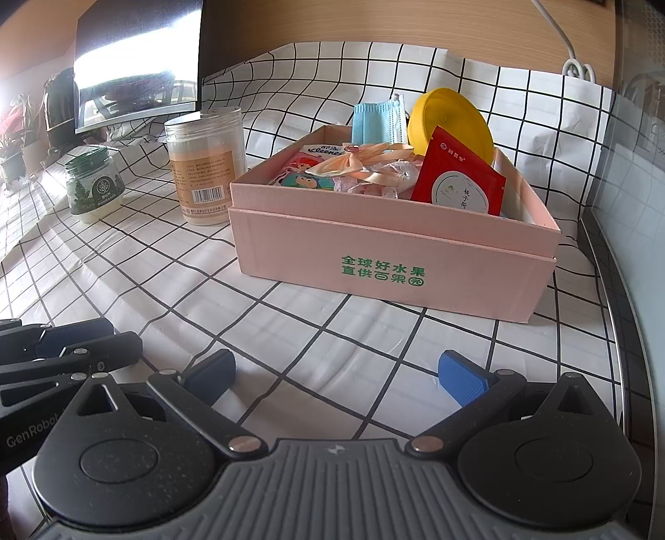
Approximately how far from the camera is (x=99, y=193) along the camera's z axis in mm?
238

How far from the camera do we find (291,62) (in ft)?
1.206

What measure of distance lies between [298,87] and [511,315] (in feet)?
1.285

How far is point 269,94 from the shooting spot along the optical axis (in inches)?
14.94

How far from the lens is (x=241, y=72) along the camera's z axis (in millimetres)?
406

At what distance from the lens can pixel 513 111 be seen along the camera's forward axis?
10.59 inches

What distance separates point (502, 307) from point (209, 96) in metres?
0.555

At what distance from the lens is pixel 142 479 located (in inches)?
1.59

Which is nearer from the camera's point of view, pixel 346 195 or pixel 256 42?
pixel 346 195

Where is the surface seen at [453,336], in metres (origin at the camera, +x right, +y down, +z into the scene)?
(0.065, 0.030, 0.164)

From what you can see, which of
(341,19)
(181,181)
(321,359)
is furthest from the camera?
(341,19)

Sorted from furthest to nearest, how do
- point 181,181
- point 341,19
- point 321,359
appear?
point 341,19 → point 181,181 → point 321,359

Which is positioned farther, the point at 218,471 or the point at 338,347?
the point at 338,347

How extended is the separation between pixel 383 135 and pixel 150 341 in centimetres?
22.0

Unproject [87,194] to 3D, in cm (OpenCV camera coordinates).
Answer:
(-25.4, -9.1, 22.8)

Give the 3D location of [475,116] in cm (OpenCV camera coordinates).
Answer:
(11.7, -14.3, 21.7)

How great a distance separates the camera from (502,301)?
16.4 cm

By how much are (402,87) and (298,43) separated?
0.597 ft

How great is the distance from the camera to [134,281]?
0.584 feet

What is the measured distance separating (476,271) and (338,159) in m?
0.103

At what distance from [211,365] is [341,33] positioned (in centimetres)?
44.8

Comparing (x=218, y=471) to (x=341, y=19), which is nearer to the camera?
(x=218, y=471)

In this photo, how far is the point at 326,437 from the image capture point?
11.7cm
